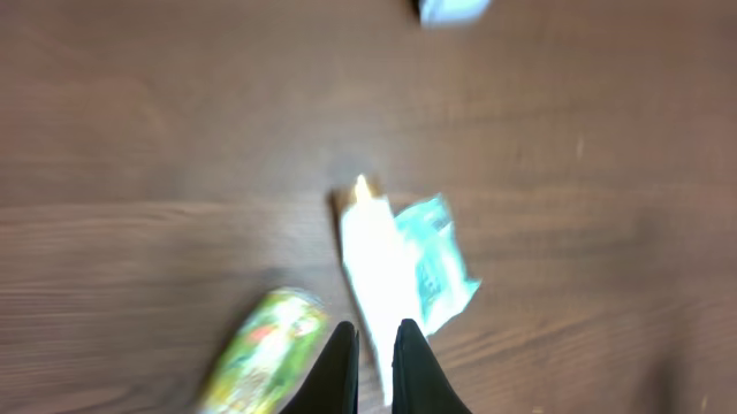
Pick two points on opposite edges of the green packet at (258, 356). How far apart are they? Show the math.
Real size ≈ 6.7 cm
Edge pixels: (233, 339), (295, 381)
Size in the image = sqrt((295 - 233)^2 + (381 - 339)^2) = 75 px
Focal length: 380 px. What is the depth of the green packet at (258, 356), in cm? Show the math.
Distance from the camera = focal length * real size / size in the image = 380 * 6.7 / 75 = 33.9 cm
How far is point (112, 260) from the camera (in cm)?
34.1
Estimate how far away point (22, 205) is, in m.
0.329
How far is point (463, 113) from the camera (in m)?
0.461
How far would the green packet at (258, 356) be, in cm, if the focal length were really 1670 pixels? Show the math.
Distance from the camera = focal length * real size / size in the image = 1670 * 6.7 / 75 = 149.2 cm
